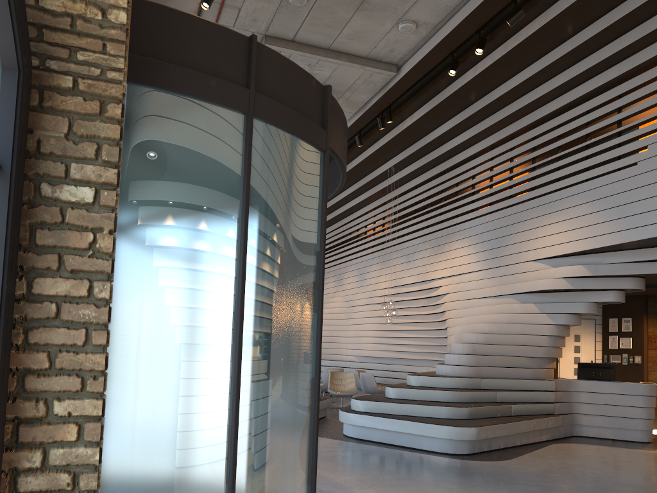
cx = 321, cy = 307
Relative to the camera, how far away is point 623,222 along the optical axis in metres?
7.83

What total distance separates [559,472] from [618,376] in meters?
5.95

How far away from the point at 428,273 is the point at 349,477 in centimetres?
780

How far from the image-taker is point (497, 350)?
9.18m

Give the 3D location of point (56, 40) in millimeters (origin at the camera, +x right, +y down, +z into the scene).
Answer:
(-929, -935, 1983)

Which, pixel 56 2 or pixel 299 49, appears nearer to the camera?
pixel 56 2

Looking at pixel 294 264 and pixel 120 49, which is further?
pixel 294 264

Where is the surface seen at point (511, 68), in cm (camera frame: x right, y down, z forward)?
(297, -376, 889)

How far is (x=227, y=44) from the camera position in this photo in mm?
2672

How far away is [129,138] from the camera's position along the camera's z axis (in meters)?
2.42

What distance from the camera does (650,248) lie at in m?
8.04

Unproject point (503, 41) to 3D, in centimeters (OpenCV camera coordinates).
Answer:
(271, -398, 846)

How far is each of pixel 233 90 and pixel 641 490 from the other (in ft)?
17.8

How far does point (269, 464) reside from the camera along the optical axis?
2780mm

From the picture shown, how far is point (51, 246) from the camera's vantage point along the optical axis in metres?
2.02

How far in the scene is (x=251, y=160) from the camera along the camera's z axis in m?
2.73

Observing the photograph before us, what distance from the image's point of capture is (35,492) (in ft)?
6.49

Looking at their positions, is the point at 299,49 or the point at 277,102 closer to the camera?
the point at 277,102

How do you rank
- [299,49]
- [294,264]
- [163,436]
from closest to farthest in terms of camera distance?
[163,436] → [294,264] → [299,49]

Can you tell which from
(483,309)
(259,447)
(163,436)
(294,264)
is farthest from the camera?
(483,309)

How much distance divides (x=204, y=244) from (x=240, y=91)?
764 millimetres

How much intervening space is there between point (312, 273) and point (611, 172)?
6.84 meters

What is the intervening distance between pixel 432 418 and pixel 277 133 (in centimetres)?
566
